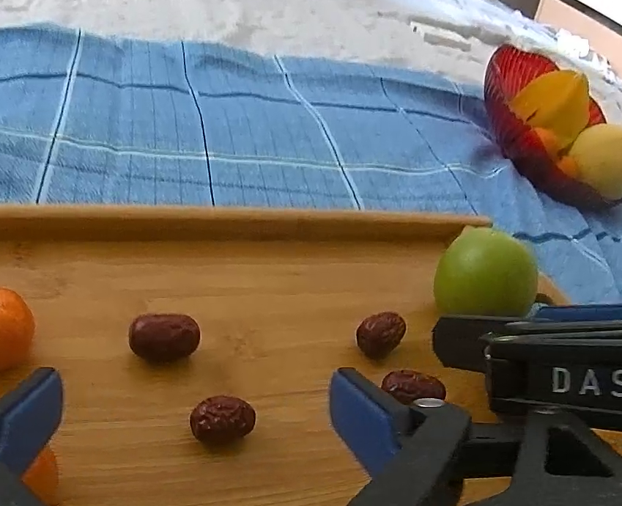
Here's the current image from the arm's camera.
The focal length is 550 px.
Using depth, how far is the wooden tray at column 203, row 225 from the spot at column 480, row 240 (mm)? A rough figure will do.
152mm.
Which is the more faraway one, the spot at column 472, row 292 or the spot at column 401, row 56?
The spot at column 401, row 56.
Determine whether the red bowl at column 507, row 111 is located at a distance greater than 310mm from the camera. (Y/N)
Y.
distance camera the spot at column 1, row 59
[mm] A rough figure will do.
409mm.
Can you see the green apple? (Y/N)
Y.
